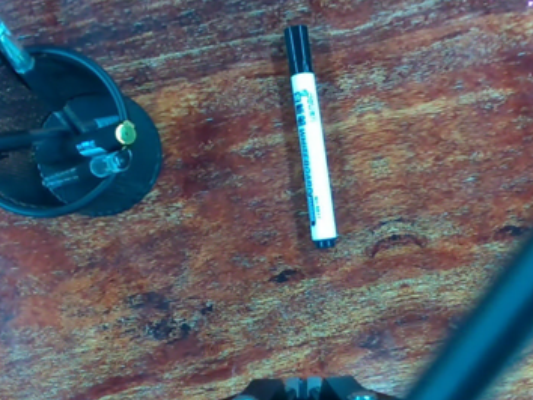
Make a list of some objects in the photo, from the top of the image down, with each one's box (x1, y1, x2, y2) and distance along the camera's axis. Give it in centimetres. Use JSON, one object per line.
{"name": "white marker pen", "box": [285, 26, 337, 248], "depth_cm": 44.1}
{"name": "black pen", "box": [36, 120, 137, 164], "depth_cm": 34.8}
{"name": "black pen", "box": [42, 149, 132, 189], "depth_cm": 34.1}

